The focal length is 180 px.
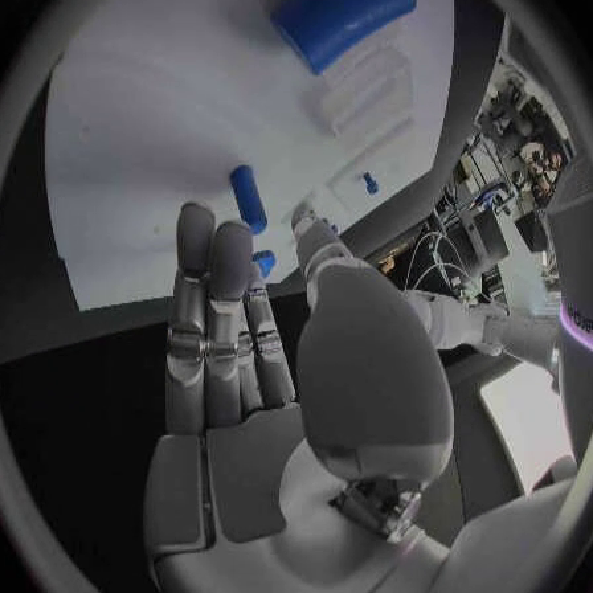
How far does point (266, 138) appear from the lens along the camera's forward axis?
0.104m

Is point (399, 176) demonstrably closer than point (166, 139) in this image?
No

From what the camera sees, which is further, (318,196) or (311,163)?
(318,196)

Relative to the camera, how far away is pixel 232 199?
0.136 meters

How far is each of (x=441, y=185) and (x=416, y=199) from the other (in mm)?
83

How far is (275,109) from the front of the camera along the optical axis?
3.44 inches

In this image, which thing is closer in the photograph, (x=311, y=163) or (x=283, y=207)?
(x=311, y=163)

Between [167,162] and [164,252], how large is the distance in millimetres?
84

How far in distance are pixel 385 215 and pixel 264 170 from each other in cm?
33.7

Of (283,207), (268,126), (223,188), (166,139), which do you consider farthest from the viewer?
(283,207)

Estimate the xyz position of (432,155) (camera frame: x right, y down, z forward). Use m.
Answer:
(0.207, -0.175, 0.194)

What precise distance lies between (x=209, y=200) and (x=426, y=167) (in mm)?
325

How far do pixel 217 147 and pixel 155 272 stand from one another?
13.1 cm

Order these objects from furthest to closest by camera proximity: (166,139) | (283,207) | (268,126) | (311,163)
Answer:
(283,207) → (311,163) → (268,126) → (166,139)

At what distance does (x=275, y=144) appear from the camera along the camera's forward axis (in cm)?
11.3

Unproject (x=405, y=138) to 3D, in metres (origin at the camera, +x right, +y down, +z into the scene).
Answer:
(0.122, -0.143, 0.148)

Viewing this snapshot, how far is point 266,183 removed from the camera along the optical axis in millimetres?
143

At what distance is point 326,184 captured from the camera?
0.182 m

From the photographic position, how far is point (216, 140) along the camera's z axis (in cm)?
8.6

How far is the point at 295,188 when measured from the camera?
0.169 metres

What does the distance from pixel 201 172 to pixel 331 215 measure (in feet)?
0.626

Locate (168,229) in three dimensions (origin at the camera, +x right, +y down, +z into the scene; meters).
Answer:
(-0.105, -0.045, 0.121)

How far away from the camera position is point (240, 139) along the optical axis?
0.310ft
